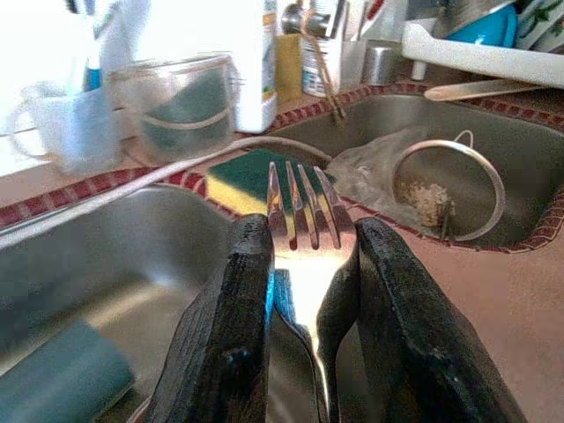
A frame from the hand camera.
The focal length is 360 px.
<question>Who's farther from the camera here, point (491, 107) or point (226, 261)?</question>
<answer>Point (491, 107)</answer>
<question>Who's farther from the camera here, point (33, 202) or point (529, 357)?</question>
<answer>Point (33, 202)</answer>
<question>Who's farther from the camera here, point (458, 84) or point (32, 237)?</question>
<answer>Point (458, 84)</answer>
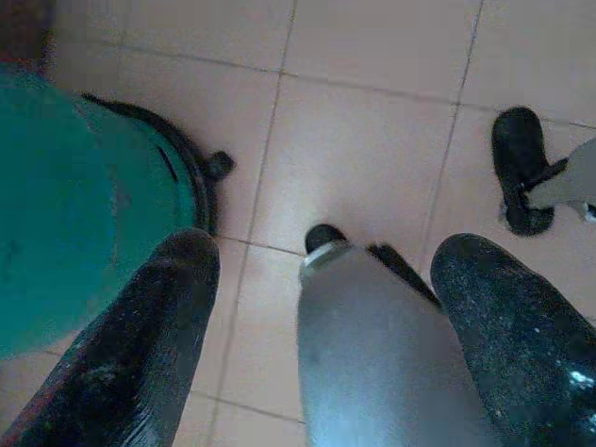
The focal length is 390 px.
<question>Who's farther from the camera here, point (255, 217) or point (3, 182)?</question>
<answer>Point (255, 217)</answer>
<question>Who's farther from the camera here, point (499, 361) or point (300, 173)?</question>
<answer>Point (300, 173)</answer>
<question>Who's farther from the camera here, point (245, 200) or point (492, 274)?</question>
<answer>Point (245, 200)</answer>
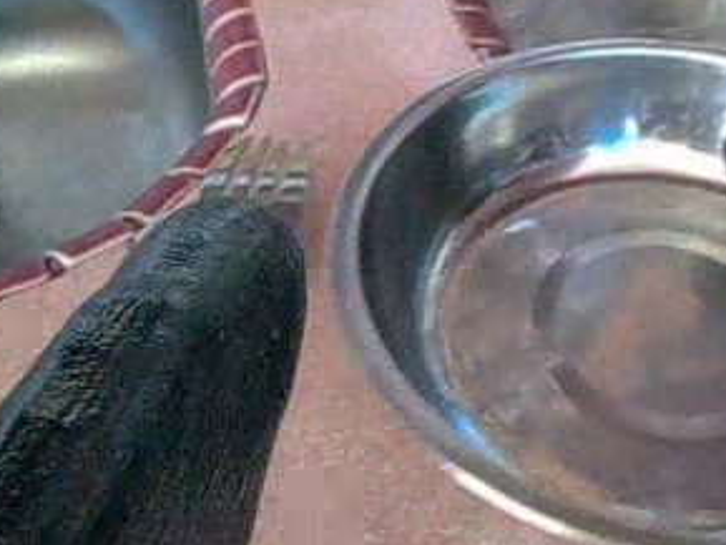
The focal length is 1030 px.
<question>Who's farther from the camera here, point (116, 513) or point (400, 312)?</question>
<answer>Point (400, 312)</answer>
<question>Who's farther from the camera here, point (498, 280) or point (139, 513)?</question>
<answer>Point (498, 280)</answer>
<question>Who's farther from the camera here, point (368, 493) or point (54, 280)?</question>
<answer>Point (54, 280)</answer>
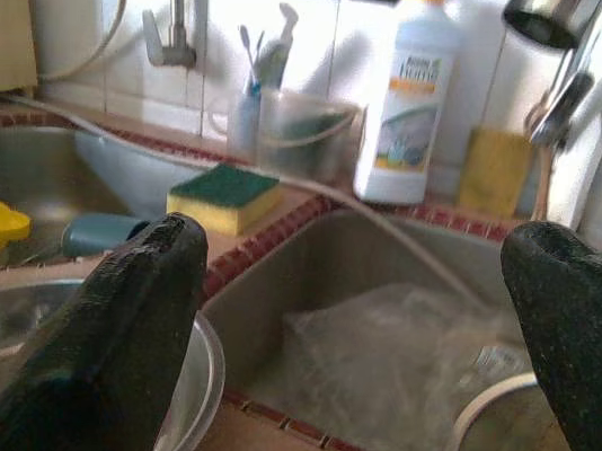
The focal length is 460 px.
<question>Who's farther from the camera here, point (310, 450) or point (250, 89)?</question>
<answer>Point (250, 89)</answer>
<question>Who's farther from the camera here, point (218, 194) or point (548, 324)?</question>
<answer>Point (218, 194)</answer>
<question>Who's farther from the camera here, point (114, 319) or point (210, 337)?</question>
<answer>Point (210, 337)</answer>
